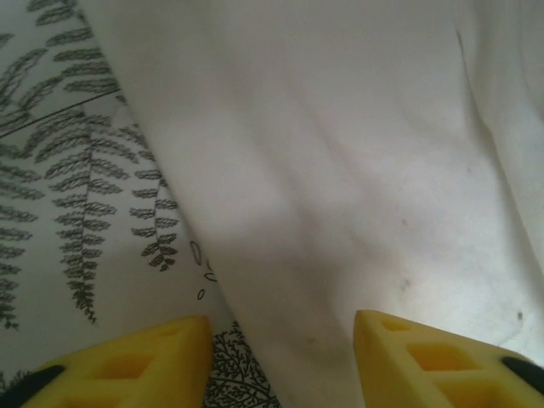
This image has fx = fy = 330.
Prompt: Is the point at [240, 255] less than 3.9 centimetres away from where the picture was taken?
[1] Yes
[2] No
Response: [2] No

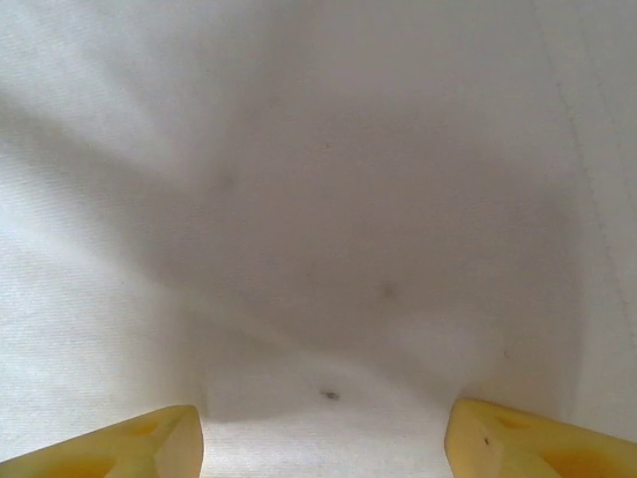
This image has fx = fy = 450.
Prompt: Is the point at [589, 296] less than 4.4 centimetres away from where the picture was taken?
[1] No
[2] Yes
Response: [1] No

